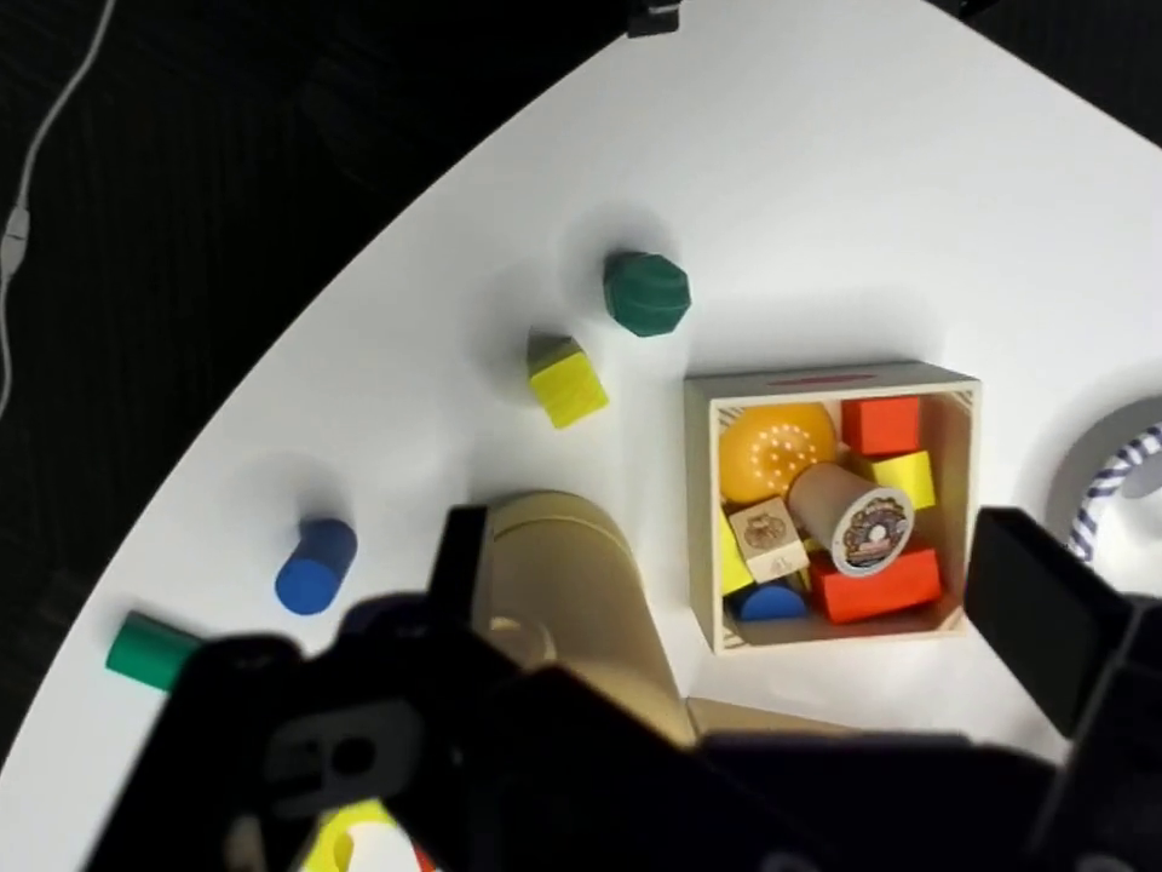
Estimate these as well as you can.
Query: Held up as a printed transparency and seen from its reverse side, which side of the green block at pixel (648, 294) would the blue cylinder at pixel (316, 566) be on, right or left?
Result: Right.
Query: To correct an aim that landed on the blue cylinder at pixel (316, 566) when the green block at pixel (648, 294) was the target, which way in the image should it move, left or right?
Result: Right.
